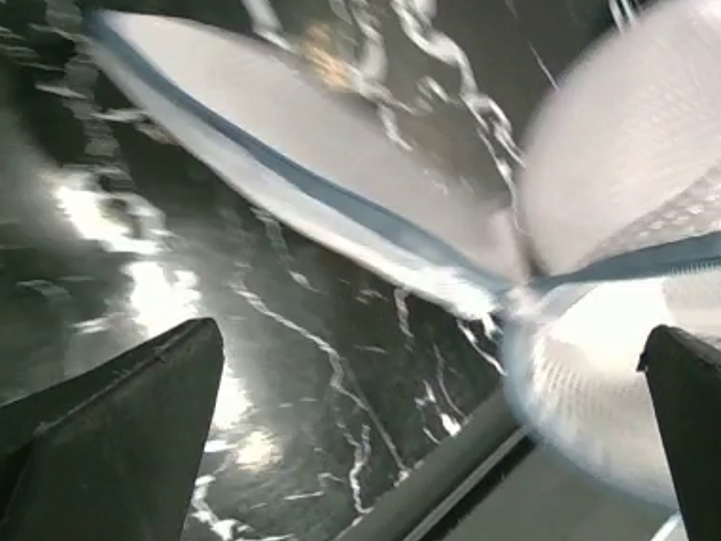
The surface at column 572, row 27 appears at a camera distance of 15.6 in.
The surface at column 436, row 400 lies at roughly 14.7 in from the camera.
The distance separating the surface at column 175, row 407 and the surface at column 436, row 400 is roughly 10.2 in.
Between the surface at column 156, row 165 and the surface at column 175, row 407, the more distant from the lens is the surface at column 156, row 165.
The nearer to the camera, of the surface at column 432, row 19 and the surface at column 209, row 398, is the surface at column 209, row 398.
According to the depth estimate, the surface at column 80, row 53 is 11.2 in from the camera.
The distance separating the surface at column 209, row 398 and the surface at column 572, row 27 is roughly 13.1 in.
